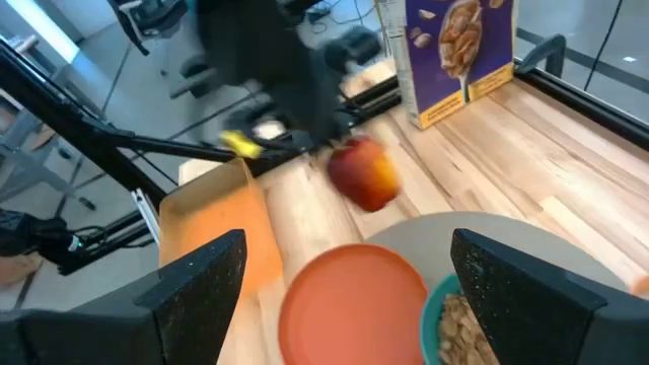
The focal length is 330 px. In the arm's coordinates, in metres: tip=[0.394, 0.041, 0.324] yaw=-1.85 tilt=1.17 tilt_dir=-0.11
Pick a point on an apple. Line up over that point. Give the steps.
Apple: pixel (362, 173)
Spot straight below the gripper: below the picture
Gap right in the picture ≈ -0.024 m
Gap up in the picture ≈ 0.180 m
Picture right, in the arm's axes = (cos(yaw), sin(yaw)) = (cos(-1.85), sin(-1.85)) = (-0.276, -0.961)
Picture up, in the arm's axes = (-sin(yaw), cos(yaw)) = (0.961, -0.276)
Move = gap right × picture right + gap up × picture up = -0.024 × (-0.276, -0.961) + 0.180 × (0.961, -0.276) = (0.180, -0.027) m
New position = tip + move = (0.394, 0.041) + (0.180, -0.027) = (0.574, 0.014) m
Length of the move = √(0.180² + (-0.027)²) = 0.182 m
Lined up before the move (within 0.02 m)? 0.182 ≥ 0.02, so no
